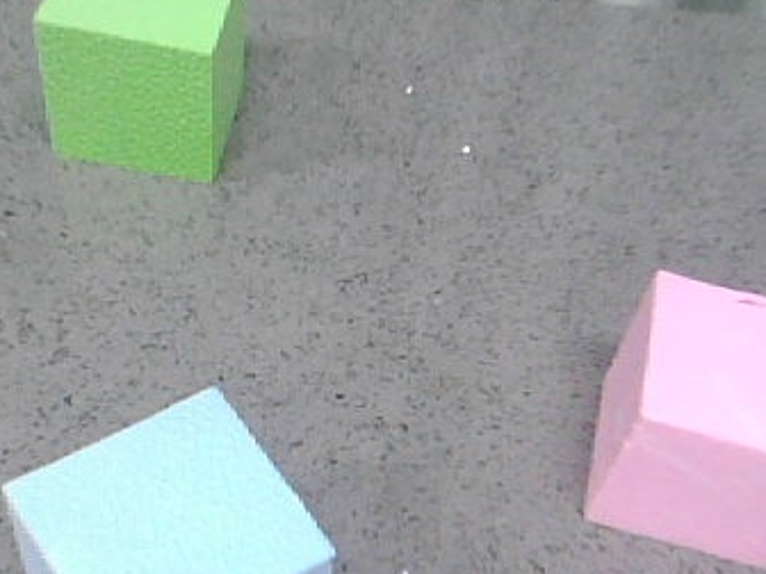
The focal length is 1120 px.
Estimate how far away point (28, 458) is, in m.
0.346
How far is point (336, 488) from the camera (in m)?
0.356
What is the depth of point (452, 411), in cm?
38.0
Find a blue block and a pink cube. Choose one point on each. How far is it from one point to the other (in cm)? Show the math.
Blue block: pixel (178, 566), depth ≈ 26.6 cm
Pink cube: pixel (726, 417), depth ≈ 31.8 cm
Difference in the image plane ≈ 14.9 cm
Depth difference = 31.8 - 26.6 = 5.2 cm
Distance = sqrt(difference in the image plane^2 + depth difference^2) = sqrt(14.9^2 + 5.2^2) = 15.8 cm
